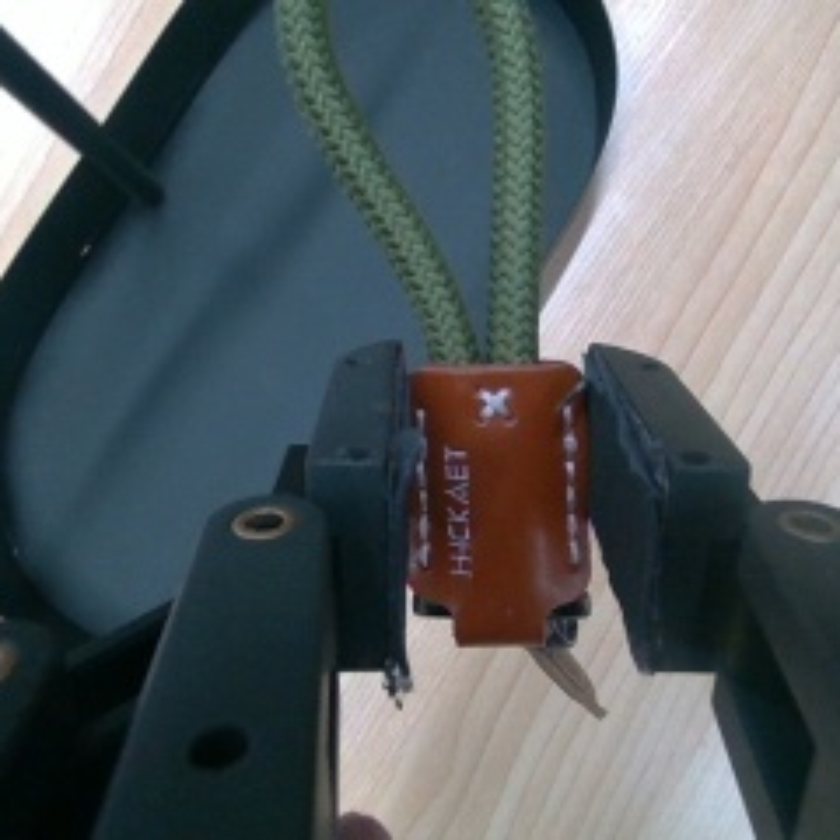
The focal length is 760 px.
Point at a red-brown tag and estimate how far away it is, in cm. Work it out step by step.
Location: (502, 565)
Opposite edges: (500, 365), (500, 642)
Size in pixels = 642 − 365 = 277 px
True size ≈ 3.7 cm
Distance from the camera = focal length × true size / size in pixels = 760 × 3.7 / 277 = 10.2 cm
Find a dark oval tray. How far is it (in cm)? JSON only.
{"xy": [173, 320], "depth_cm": 28.4}
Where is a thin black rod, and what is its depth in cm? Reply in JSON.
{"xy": [12, 75], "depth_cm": 19.3}
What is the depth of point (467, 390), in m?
0.099
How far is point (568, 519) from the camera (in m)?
0.103
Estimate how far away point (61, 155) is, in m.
0.290
